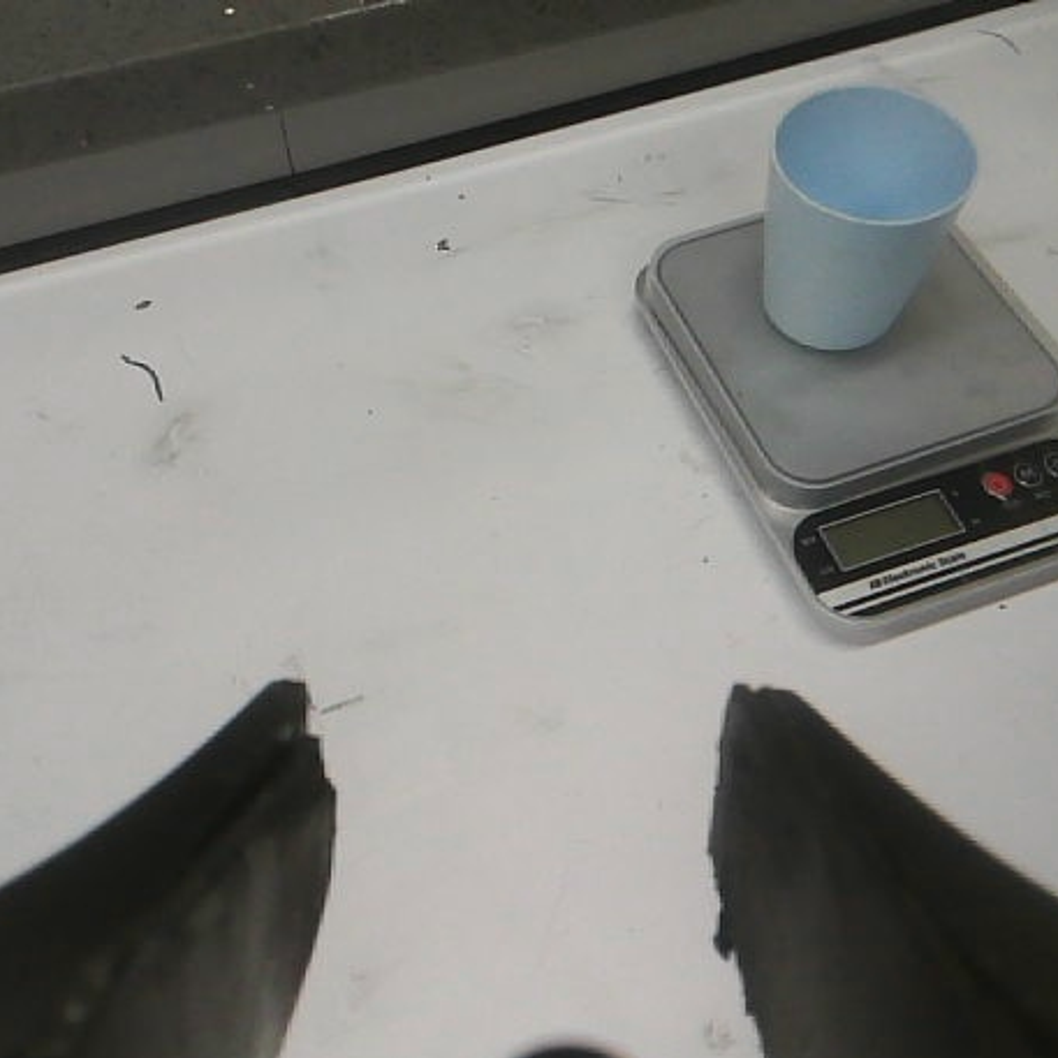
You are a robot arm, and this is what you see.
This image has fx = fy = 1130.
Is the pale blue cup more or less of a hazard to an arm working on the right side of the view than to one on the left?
More
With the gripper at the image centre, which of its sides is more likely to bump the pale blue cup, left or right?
Right
